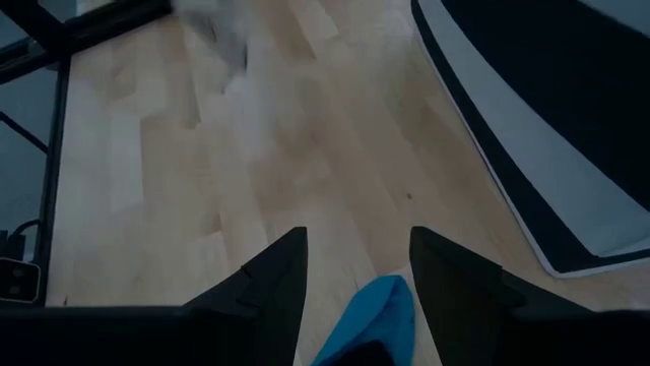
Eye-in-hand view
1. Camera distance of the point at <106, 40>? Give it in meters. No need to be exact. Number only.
0.58
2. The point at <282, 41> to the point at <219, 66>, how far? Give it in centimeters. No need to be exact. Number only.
10
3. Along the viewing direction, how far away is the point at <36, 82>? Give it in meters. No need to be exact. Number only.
0.56
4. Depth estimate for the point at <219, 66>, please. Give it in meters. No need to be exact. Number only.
0.48
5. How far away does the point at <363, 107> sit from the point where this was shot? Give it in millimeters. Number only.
391
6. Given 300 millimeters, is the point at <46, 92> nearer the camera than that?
no
